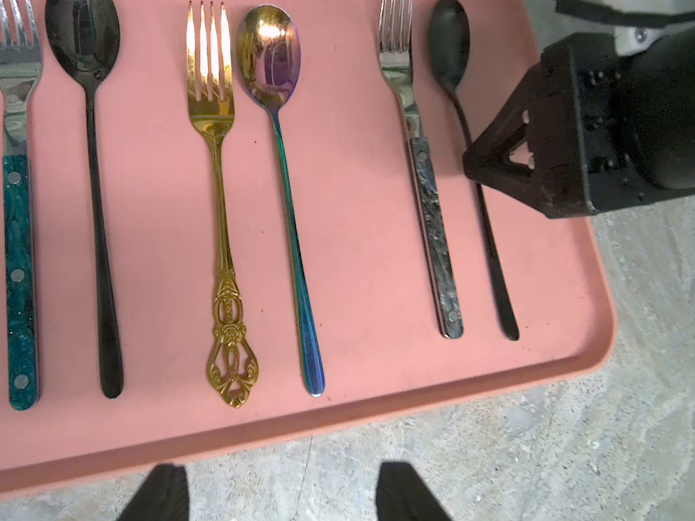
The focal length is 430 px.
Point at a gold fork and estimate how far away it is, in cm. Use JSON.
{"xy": [210, 68], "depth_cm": 25.6}
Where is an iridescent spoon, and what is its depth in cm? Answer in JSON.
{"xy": [270, 48], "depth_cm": 24.7}
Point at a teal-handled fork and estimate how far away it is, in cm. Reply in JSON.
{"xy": [18, 114], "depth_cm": 22.7}
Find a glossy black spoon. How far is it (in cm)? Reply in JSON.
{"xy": [82, 22], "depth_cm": 23.3}
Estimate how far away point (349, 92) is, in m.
0.28
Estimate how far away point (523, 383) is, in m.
0.25
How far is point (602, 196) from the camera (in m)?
0.17
